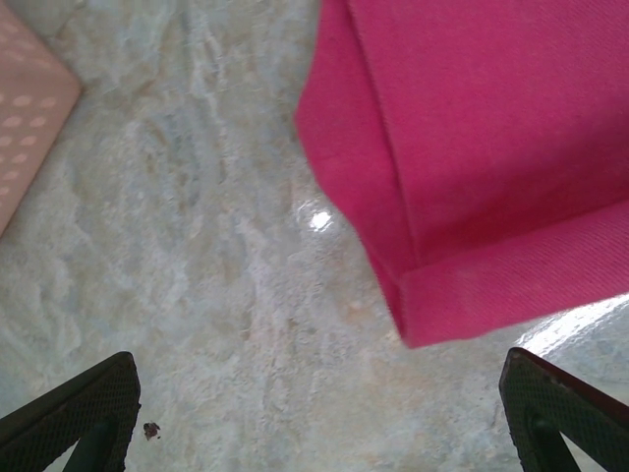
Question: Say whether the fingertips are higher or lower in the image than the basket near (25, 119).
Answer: Lower

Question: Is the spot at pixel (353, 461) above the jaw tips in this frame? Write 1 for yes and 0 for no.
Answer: 0

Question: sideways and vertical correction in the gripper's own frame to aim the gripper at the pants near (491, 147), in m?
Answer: Right by 0.079 metres, up by 0.031 metres

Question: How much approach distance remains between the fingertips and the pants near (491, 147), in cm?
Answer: Approx. 10.5 centimetres

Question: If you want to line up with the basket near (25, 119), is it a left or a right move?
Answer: Left

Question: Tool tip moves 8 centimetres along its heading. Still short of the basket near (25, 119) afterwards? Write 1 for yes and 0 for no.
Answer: 1

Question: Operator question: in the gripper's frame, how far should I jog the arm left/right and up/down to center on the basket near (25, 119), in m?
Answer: Left by 0.172 metres, up by 0.035 metres

